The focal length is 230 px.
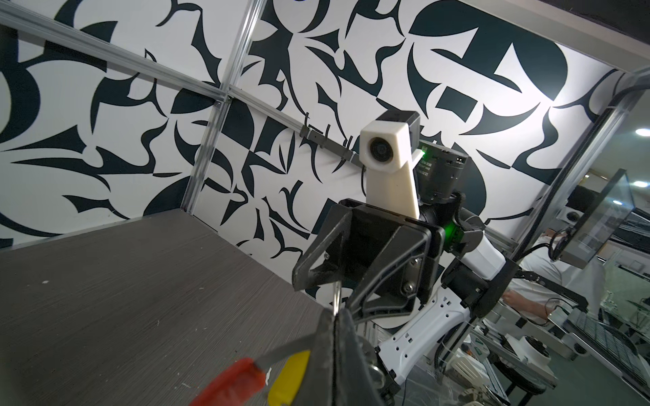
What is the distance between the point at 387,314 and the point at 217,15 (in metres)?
0.827

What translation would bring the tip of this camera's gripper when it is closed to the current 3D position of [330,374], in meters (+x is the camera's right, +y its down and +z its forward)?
(0.000, -0.006, -0.034)

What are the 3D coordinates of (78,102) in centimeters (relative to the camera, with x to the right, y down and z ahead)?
(-53.4, -17.8, 47.4)

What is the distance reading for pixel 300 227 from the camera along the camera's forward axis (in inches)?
31.45

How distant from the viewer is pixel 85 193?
0.558m

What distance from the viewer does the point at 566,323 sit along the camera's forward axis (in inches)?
19.23

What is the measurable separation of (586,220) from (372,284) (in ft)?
1.965

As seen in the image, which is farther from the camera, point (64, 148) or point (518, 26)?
point (518, 26)

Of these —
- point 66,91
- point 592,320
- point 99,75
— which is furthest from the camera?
point 592,320

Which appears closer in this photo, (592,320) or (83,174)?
(83,174)

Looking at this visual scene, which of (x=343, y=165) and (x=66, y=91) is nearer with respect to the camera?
(x=66, y=91)

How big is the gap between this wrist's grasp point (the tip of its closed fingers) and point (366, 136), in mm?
123

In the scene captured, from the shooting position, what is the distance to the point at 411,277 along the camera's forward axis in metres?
0.175

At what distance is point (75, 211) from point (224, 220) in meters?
0.382

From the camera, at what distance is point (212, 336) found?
49.0cm

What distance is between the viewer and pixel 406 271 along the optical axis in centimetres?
17.4

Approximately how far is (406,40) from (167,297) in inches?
34.54

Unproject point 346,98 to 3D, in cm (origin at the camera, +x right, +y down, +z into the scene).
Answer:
(4.1, -28.1, 71.1)

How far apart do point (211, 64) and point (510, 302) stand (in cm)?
111.2

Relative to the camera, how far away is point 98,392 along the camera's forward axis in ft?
1.118

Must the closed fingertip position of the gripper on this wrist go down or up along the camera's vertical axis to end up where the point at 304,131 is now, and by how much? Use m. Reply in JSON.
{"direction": "up", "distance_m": 0.239}

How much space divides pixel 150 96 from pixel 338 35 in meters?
0.550

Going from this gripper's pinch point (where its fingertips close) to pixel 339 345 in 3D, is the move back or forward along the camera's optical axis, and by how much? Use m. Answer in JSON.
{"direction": "back", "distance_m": 0.024}

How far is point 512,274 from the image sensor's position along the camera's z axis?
1.387 ft

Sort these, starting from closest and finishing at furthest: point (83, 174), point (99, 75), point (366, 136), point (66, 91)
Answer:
1. point (366, 136)
2. point (66, 91)
3. point (99, 75)
4. point (83, 174)

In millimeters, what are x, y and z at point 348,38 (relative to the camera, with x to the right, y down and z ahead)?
(44, -443, 689)

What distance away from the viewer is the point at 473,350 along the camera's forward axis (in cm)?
82.6
